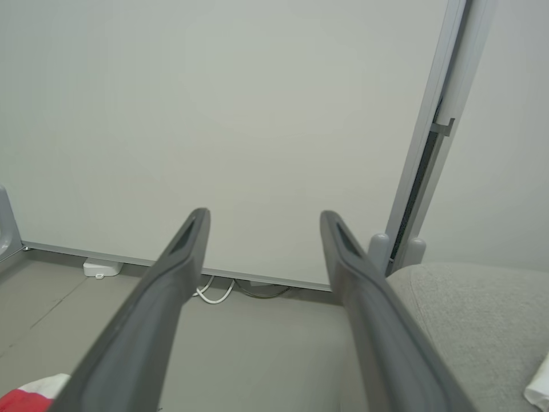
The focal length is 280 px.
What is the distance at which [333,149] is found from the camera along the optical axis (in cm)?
57.0

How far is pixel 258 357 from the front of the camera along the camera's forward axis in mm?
596

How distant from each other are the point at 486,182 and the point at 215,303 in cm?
67.6

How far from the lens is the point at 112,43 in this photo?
51.9 centimetres

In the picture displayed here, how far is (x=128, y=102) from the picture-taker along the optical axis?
563mm

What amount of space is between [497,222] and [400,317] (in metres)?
0.703

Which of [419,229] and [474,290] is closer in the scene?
[474,290]

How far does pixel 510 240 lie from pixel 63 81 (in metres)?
1.024

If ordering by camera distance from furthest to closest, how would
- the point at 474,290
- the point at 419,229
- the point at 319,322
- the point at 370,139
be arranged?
the point at 319,322, the point at 419,229, the point at 370,139, the point at 474,290

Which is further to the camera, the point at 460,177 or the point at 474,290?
the point at 460,177

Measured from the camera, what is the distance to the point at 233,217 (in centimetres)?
65.5

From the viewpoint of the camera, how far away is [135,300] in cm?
6.9

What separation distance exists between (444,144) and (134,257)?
0.769 m

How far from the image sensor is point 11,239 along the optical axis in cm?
71.9

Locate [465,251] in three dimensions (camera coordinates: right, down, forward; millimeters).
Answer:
(437, 104, 643)

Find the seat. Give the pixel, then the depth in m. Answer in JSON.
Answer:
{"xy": [476, 309], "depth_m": 0.281}

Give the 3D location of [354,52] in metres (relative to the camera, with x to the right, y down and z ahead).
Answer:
(0.141, -0.272, 0.495)

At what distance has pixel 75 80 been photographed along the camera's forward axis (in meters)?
0.553

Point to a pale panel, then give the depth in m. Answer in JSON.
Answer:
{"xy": [190, 115], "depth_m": 0.564}
